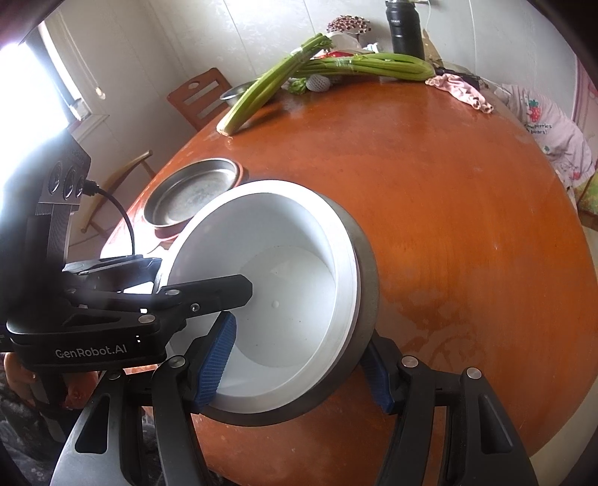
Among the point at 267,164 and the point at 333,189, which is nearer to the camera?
the point at 333,189

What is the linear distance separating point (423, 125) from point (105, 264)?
0.453m

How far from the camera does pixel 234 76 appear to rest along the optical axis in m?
1.030

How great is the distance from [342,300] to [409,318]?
0.373ft

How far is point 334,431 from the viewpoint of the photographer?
127 mm

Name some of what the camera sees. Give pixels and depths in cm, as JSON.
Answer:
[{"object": "steel bowl", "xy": [366, 269], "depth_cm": 8.6}, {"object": "white bowl", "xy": [283, 283], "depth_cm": 13.3}]

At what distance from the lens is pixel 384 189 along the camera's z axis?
239mm

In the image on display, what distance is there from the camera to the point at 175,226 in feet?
0.733

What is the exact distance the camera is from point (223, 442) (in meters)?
0.138

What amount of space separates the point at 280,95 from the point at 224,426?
2.331 ft

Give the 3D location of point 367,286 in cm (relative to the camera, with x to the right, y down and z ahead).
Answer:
(2.8, 1.2, 8.4)

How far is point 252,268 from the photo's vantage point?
142mm

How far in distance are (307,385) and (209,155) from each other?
1.551 feet

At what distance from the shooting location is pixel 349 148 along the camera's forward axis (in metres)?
0.301

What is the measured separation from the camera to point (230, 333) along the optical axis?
10.8 centimetres

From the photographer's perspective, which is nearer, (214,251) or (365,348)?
(365,348)

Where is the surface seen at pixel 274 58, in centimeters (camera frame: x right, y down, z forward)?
(-10.9, -105.0, 89.6)
